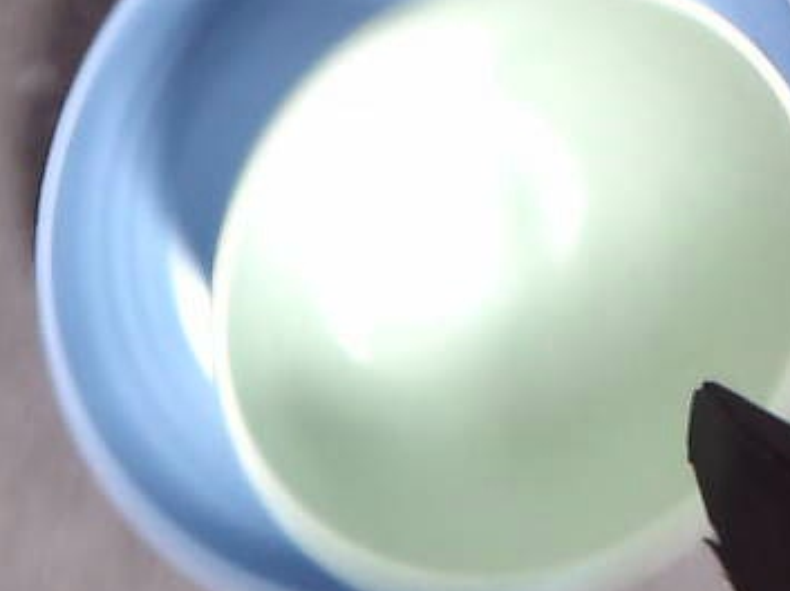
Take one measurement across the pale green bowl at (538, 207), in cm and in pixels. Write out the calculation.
Actual size ≈ 13.6 cm
Edge pixels: (309, 550), (727, 21)
Apparent size = √((727 - 309)² + (550 - 21)²) = 674 px
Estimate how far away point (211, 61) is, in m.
0.23
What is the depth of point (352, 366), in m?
0.25
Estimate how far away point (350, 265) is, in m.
0.25
